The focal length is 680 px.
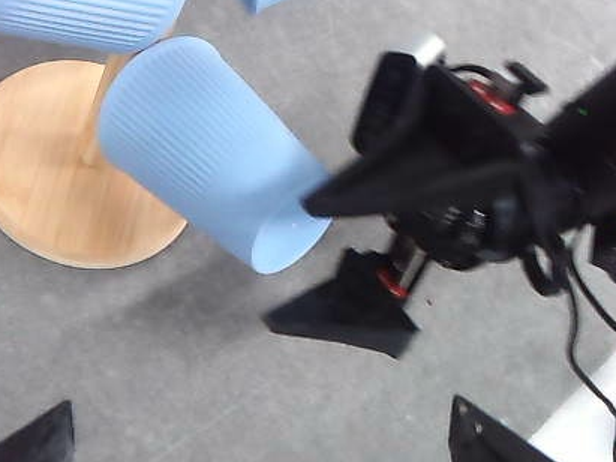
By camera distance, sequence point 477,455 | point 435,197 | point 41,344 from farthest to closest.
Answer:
1. point 41,344
2. point 435,197
3. point 477,455

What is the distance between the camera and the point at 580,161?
30.2cm

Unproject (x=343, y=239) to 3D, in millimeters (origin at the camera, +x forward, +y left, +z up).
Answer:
(531, -28, -6)

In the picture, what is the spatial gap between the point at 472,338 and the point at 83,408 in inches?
12.07

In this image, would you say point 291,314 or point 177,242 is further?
point 177,242

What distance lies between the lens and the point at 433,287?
0.551 metres

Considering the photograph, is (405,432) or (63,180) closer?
(63,180)

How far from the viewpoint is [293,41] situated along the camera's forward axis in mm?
593

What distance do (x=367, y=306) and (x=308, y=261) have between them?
15.9cm

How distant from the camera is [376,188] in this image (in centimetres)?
28.1

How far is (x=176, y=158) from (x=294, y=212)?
0.059 m

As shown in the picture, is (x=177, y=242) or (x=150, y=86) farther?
(x=177, y=242)

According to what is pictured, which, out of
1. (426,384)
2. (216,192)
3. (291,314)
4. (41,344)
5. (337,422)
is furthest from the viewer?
(426,384)

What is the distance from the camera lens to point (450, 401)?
51.2 centimetres

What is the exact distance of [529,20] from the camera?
76.5 cm

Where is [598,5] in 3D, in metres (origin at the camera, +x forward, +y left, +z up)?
(0.841, -0.340, 0.265)

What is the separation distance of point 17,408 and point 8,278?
0.079m

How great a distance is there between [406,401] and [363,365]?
42mm

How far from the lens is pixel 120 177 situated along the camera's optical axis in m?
0.450

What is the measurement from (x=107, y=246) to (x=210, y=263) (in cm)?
7.5

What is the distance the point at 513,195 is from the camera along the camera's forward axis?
0.294 meters

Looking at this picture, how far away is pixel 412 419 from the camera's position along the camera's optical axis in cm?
49.2

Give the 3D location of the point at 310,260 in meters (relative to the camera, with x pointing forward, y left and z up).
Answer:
(0.508, -0.002, -0.022)
